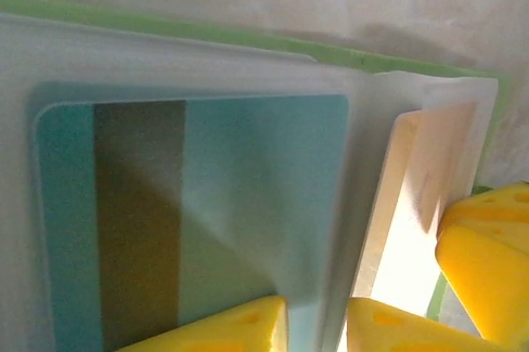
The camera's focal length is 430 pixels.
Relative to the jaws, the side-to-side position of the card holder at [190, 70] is 2.0 cm left.
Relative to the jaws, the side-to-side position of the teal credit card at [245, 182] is 1.3 cm left.
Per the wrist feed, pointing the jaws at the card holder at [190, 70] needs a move up.
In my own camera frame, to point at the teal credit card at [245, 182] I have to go up.
